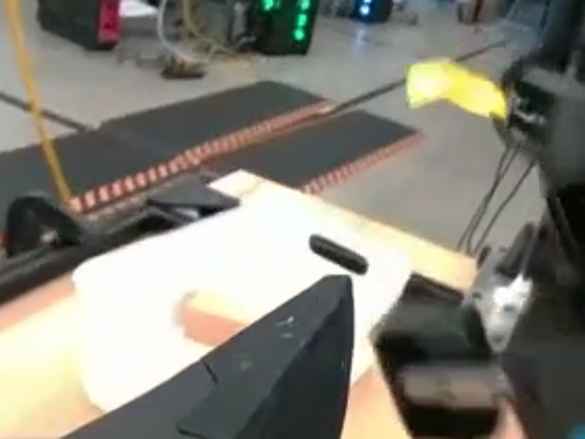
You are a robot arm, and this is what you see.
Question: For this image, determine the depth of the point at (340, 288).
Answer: Approx. 10 centimeters.

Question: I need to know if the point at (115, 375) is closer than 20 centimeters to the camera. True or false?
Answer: False.

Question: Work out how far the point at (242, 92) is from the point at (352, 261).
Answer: Approx. 315 centimeters.

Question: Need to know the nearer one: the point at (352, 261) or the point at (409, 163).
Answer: The point at (352, 261).

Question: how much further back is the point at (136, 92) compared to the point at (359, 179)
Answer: Approx. 48 centimeters.

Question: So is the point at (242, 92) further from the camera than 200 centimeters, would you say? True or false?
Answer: True.

